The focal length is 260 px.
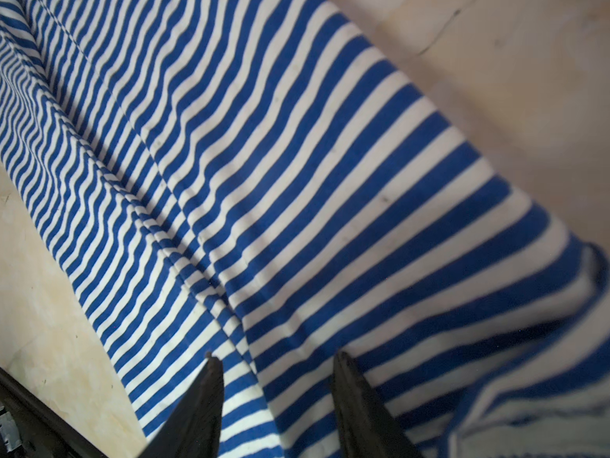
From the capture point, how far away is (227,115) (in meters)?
0.10

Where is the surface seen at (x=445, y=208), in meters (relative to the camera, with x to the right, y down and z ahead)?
(0.038, -0.005, 0.076)

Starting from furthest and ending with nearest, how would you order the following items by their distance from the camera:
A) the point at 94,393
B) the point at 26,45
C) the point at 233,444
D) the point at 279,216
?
the point at 94,393 → the point at 26,45 → the point at 233,444 → the point at 279,216

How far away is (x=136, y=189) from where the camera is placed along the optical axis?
13.1 centimetres

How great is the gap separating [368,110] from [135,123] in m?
0.12

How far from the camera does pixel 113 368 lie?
0.17 m

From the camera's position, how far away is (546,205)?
72 mm

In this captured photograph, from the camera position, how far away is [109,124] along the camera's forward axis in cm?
13.3

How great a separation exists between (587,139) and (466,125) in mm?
24

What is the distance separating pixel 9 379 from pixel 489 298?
44.0cm

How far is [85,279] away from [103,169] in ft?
0.24

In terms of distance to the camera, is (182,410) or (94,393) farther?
(94,393)

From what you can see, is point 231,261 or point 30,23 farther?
point 30,23

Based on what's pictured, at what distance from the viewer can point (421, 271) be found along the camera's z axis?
0.08 meters

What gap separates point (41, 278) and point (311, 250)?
0.24 metres

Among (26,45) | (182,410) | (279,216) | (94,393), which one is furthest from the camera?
(94,393)

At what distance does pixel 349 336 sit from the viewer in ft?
0.30

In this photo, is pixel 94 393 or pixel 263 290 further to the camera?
pixel 94 393

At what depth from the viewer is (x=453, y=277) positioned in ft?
0.26

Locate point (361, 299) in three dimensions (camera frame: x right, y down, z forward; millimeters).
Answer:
(18, 21, 89)

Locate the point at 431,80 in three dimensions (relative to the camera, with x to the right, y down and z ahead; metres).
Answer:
(0.035, -0.039, 0.076)

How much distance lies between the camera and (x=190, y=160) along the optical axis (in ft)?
0.36
